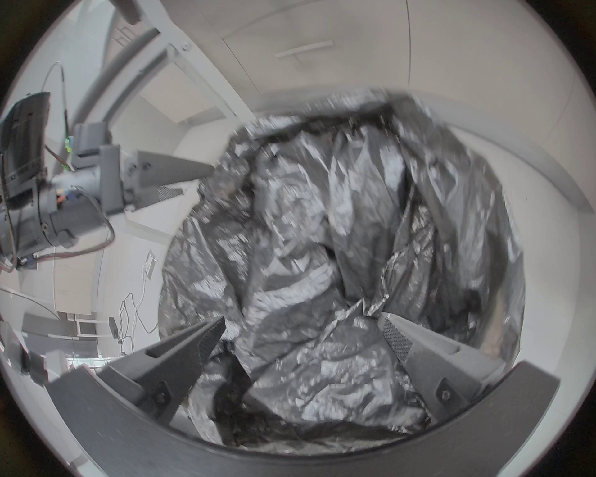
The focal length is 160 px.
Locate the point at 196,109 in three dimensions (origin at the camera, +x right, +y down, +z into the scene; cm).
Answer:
(-50.1, -63.2, 57.2)

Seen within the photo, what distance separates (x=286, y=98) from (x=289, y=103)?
25 mm

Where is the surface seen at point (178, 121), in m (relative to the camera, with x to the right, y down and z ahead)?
(-0.748, -0.729, 0.716)

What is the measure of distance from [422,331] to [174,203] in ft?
2.84

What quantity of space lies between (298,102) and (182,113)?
2.237 ft

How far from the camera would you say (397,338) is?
0.07 m

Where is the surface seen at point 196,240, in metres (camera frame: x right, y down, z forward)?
(-0.080, 0.002, 0.115)

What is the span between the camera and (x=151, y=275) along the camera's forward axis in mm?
562

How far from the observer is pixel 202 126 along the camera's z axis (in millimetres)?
761

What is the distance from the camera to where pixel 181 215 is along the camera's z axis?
1.841 feet

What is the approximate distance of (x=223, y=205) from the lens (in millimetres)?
116

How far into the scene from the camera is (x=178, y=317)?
107 mm

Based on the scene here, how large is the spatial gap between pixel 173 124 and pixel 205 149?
49.6 centimetres

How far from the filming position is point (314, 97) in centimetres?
43.4

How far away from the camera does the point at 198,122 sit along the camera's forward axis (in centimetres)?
77.5

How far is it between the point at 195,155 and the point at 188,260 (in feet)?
2.68

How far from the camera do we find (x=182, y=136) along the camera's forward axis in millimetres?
831
